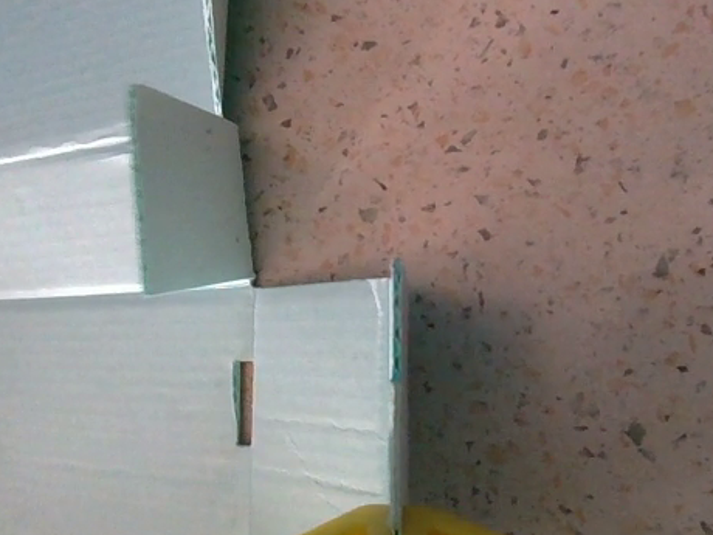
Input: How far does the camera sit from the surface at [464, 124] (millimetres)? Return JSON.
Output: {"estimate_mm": 130}
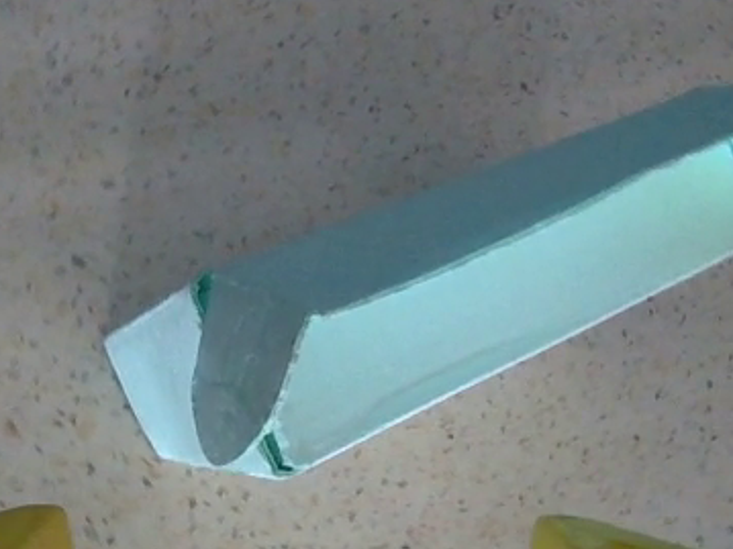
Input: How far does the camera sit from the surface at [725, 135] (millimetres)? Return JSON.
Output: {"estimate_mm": 168}
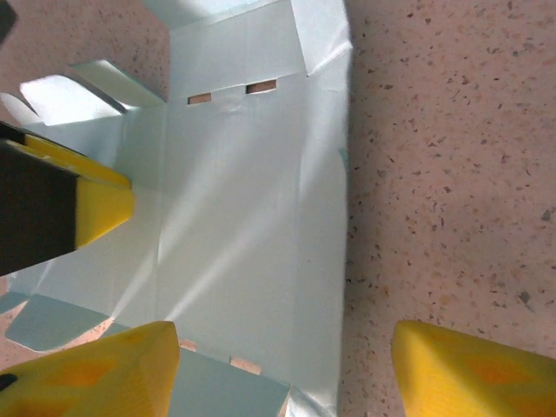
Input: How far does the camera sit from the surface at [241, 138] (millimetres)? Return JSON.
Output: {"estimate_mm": 189}
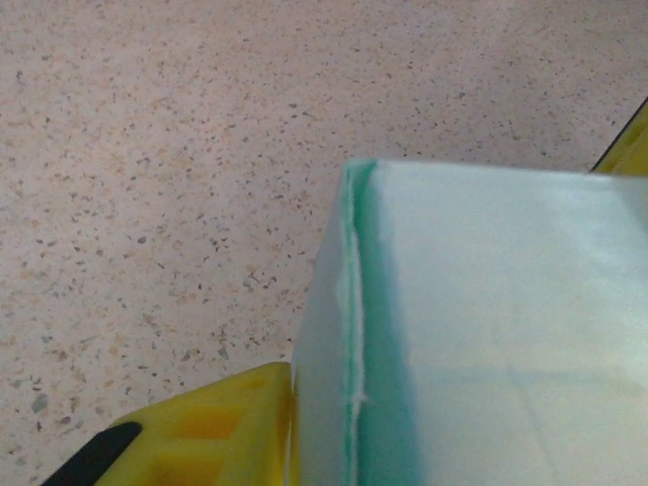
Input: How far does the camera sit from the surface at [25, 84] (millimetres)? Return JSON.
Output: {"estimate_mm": 195}
